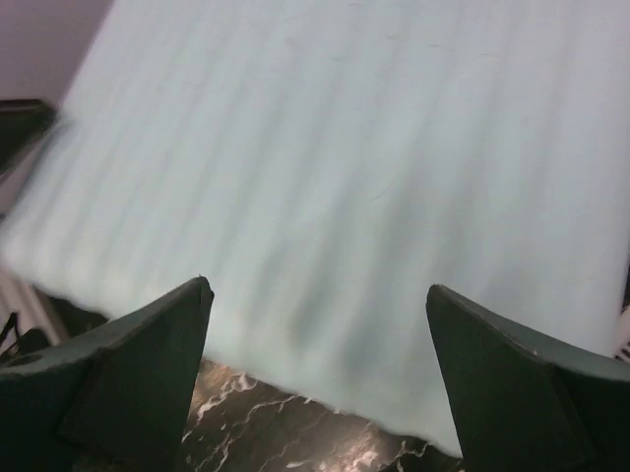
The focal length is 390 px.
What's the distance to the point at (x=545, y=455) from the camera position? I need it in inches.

It's 2.8 inches away.

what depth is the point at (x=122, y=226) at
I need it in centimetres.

Somewhere near 24.4 centimetres.

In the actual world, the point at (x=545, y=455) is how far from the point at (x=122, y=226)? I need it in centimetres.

It comes to 24.6 centimetres.

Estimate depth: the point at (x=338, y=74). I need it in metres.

That's 0.240 metres.

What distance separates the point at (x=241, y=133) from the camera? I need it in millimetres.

243 millimetres or so.

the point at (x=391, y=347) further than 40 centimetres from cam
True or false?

false

